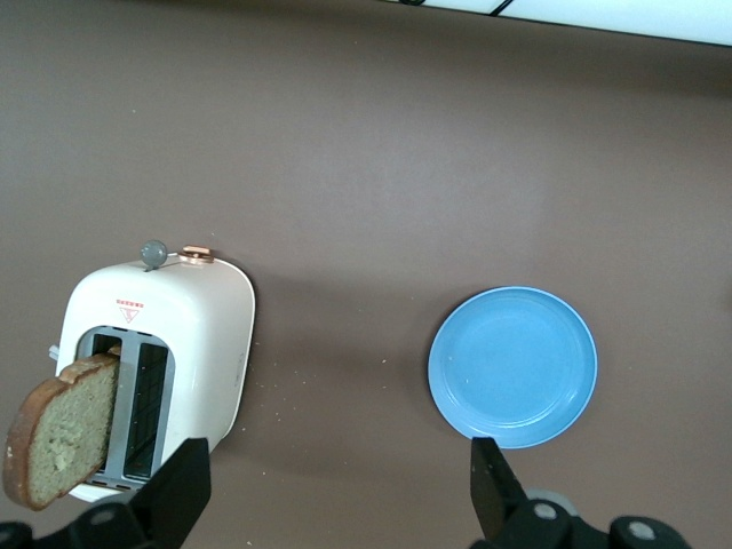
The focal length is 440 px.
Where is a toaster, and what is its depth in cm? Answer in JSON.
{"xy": [178, 315], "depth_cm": 37.6}
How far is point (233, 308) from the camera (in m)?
0.457
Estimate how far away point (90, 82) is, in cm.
51.2
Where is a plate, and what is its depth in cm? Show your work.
Location: (511, 371)
Edge pixels: (434, 342), (593, 390)
Size in pixels = sqrt((593 - 434)^2 + (390 - 342)^2) = 166 px
Real size ≈ 19.8 cm
Depth = focal length * real size / size in pixels = 440 * 19.8 / 166 = 52.5 cm
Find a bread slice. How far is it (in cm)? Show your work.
Location: (57, 445)
Edge pixels: (47, 504), (68, 366)
Size in pixels = sqrt((68 - 47)^2 + (504 - 366)^2) = 140 px
Real size ≈ 10.6 cm
Depth = focal length * real size / size in pixels = 440 * 10.6 / 140 = 33.3 cm
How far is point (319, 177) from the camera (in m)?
0.522
